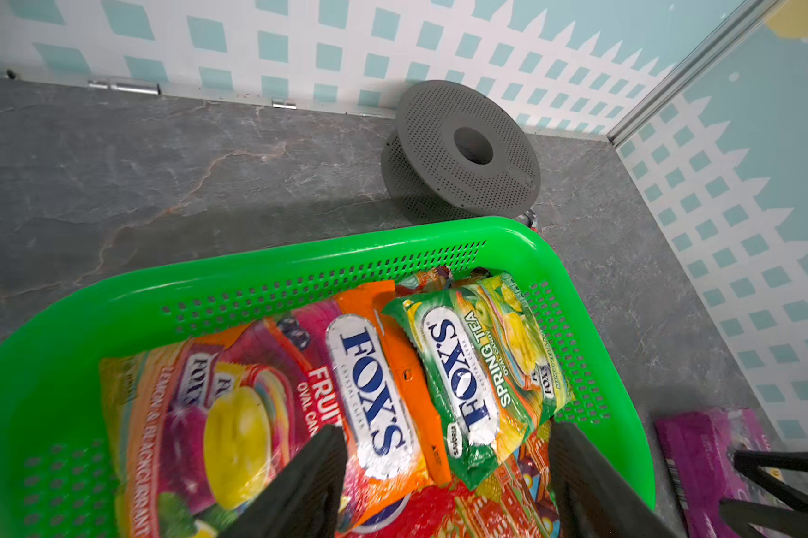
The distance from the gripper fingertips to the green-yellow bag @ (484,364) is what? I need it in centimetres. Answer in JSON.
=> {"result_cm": 14.9}
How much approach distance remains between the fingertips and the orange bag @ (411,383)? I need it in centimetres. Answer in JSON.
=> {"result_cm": 9.7}
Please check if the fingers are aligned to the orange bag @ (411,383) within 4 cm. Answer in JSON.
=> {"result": false}
